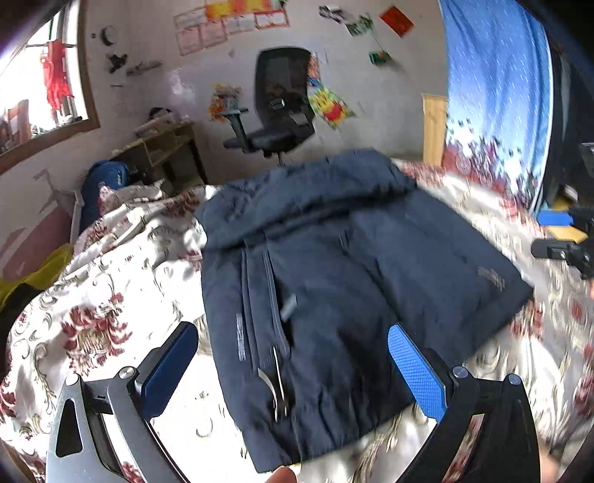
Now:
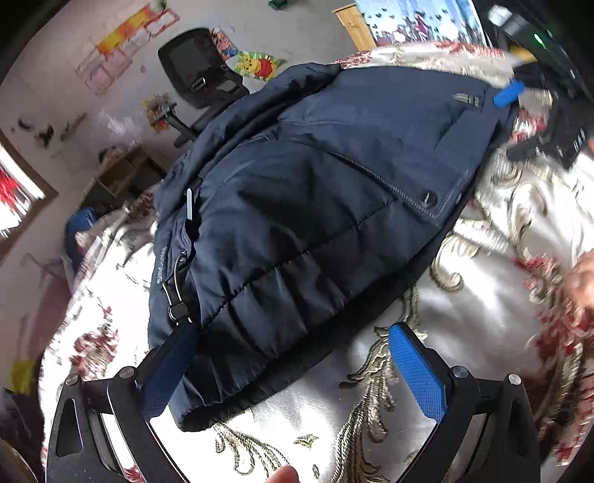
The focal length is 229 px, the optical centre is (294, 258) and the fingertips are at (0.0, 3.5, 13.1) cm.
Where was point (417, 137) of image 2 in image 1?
[449, 318]
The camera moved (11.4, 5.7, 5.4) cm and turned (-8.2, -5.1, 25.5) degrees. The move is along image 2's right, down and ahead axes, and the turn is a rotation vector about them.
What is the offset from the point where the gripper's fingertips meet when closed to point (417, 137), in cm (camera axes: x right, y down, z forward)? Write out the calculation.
In image 1: (449, 318)
Lens distortion: too large to triangulate
Depth by eye ~ 17.5 cm
Right of the camera ~ 12.0 cm
Down from the camera ~ -11.7 cm
From the fingertips = (right, down, depth) - fingertips = (12.0, -11.7, 17.5) - (0.0, 3.5, 13.1) = (12.0, -15.2, 4.4) cm
Between the fingers? no
